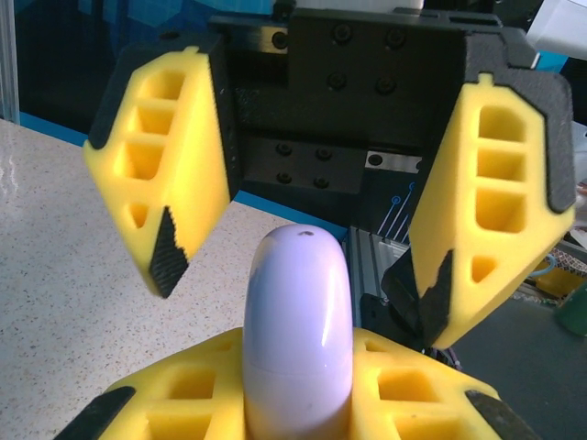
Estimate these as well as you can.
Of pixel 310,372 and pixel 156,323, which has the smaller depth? Pixel 310,372
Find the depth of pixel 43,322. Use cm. Roughly 35.4 cm
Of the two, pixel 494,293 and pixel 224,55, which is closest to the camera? Pixel 494,293
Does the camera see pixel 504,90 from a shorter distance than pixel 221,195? Yep
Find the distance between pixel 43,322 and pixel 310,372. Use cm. Roughly 39.9 cm
